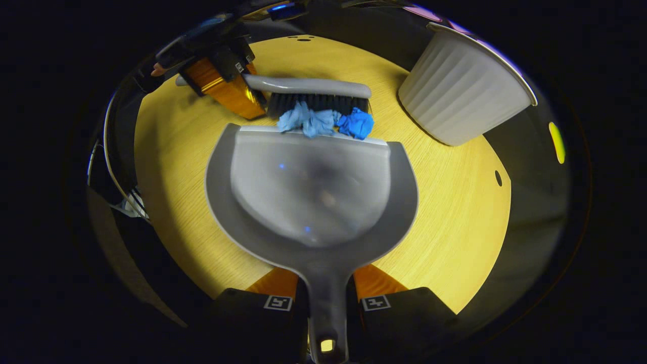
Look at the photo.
Going by depth from the camera, is the spot at pixel (330, 183) the nearer one relative to the spot at pixel (217, 173)? Reply YES or NO.
NO

For this image, is the spot at pixel (391, 172) less than 300 mm away from the camera? Reply YES or NO.
YES

camera to the spot at pixel (262, 213) distance pls
Report lengths in millimetres. Digits only.
153

Answer this for the image: the spot at pixel (314, 274) closer to the camera than the spot at pixel (436, 217)? Reply YES or NO.
YES

How far away from the viewer does the spot at pixel (388, 201) sit in millimetres? Digits only.
176

